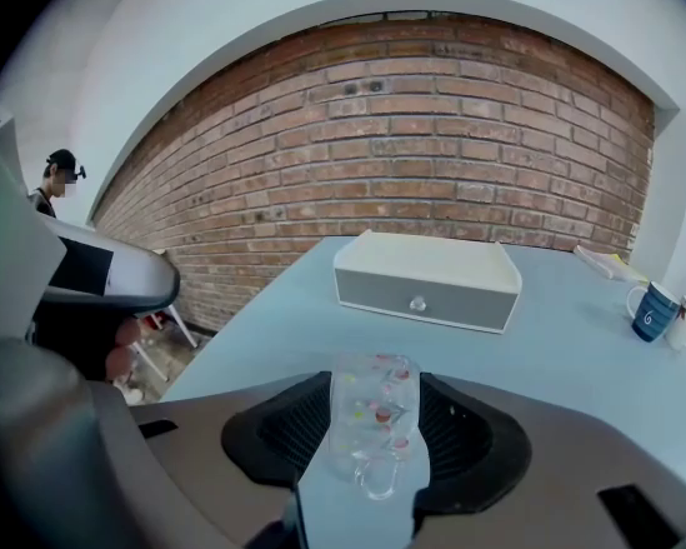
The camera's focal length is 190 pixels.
What's the camera depth reading for the surface at (461, 303)? I need it in cm.

19.4

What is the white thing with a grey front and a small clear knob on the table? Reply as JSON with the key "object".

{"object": "drawer box"}

What distance is there between the surface at (475, 226) and the box at (425, 279)? I need it in cm.

40.8

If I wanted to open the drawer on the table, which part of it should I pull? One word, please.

Knob

What distance is the box at (425, 279) from the camera at? I need it in cm.

20.5

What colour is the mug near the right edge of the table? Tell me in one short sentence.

The mug is blue.

How far does the camera sit from the cup at (372, 417)? I need it in cm.

13.7

